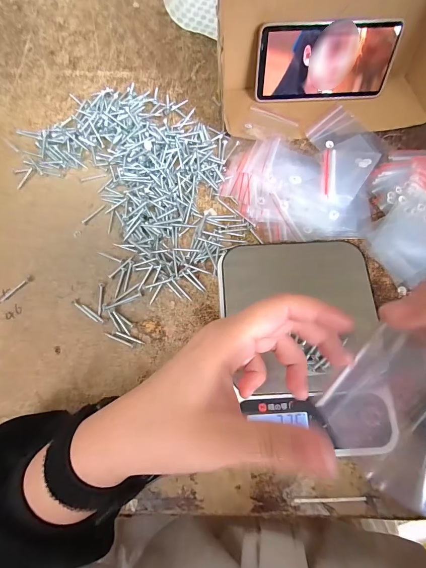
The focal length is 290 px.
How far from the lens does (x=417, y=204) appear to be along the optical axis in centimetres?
34.0

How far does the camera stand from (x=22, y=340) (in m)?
0.293

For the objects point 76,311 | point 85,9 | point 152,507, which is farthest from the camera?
point 85,9

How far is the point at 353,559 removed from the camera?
26.5 cm

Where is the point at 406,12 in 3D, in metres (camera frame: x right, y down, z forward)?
(0.237, -0.333, 0.362)

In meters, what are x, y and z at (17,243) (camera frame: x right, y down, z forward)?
(-0.214, -0.044, 0.324)

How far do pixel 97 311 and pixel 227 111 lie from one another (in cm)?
29.4

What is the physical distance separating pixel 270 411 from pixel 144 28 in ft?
1.797

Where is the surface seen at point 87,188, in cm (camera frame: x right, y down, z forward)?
(-14.9, -11.3, 35.0)

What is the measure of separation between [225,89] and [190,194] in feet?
0.542

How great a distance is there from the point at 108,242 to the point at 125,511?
254 millimetres

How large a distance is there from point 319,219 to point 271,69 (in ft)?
0.654

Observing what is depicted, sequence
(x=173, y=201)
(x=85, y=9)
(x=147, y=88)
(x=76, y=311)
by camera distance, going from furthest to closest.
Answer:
(x=85, y=9), (x=147, y=88), (x=173, y=201), (x=76, y=311)

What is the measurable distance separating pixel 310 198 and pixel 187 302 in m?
0.186

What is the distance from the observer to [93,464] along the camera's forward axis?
6.26 inches

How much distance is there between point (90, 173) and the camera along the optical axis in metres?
0.358

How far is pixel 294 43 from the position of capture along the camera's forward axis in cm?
34.6

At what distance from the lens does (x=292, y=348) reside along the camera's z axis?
191mm

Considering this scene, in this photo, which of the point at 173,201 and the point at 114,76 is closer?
the point at 173,201

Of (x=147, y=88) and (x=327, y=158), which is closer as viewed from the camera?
(x=327, y=158)

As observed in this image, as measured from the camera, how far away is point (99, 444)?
16.3cm

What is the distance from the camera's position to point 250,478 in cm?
25.7
